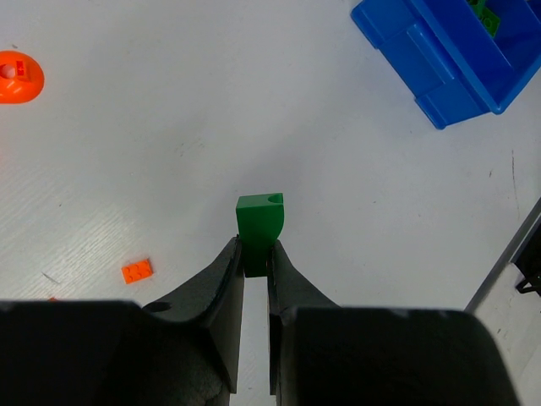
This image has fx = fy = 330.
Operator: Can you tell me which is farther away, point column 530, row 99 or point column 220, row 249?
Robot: Point column 530, row 99 sits farther back.
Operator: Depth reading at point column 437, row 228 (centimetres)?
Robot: Depth: 42.4 cm.
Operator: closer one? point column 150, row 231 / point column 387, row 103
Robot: Point column 150, row 231 is closer to the camera.
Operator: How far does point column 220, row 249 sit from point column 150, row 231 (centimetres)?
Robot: ~7.0 cm
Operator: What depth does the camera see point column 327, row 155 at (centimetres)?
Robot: Approximately 38.0 cm.
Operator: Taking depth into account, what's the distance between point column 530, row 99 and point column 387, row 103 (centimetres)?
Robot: Roughly 25.7 cm in a straight line.
